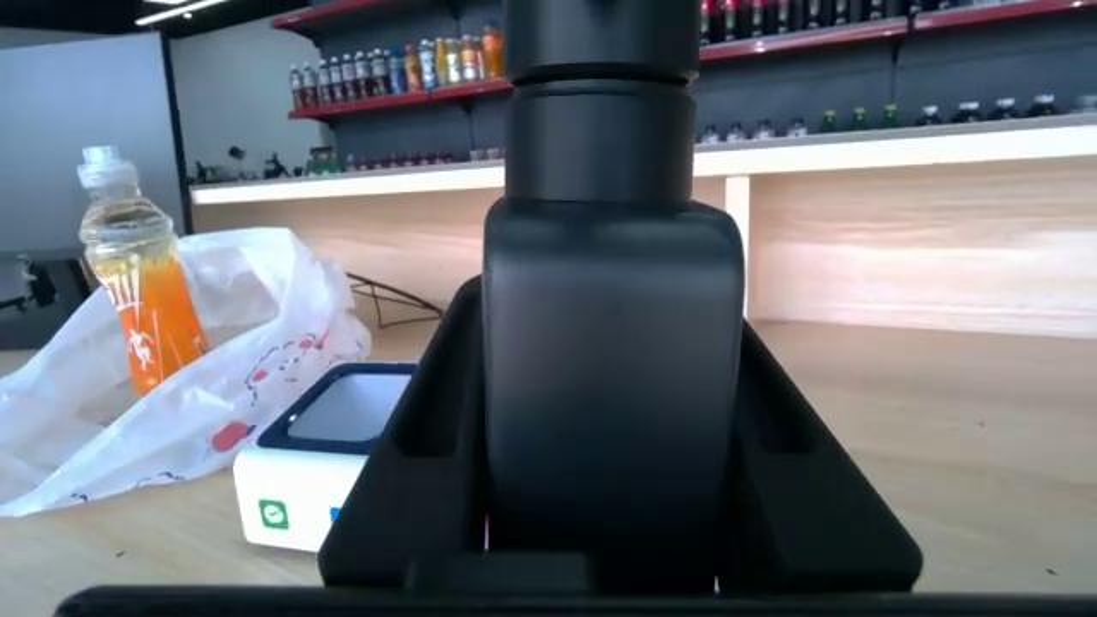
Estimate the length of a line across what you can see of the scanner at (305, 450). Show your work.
Actual span ≈ 11.9 cm
Edges: (257, 543), (352, 363)
Span in pixels = √((352 - 257)² + (543 - 363)²) = 204 px
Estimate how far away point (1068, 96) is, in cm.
143.5
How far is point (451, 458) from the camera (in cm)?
8.0
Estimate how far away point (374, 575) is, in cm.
6.4
